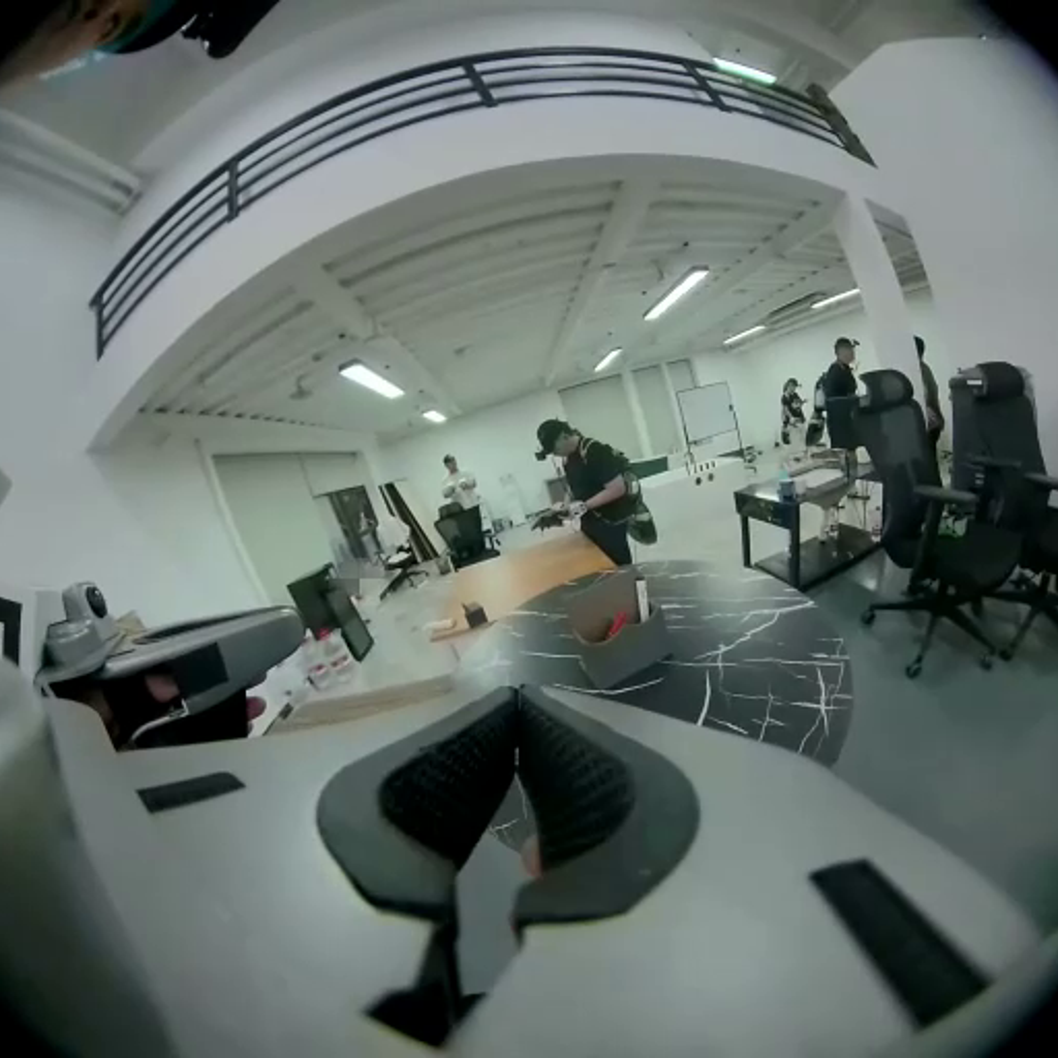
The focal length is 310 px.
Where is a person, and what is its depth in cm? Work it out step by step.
Pixel: (592, 490)
Edges: (571, 501), (631, 466)
Span in the image = sqrt((631 - 571)^2 + (501 - 466)^2) = 69 px
Real span ≈ 47.7 cm
Distance from the camera = focal length * real span / span in the image = 310 * 47.7 / 69 = 214.3 cm
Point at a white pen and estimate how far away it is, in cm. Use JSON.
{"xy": [643, 598], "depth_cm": 56.3}
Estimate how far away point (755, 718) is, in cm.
34.8
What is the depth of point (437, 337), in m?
2.949
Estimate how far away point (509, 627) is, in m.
0.861
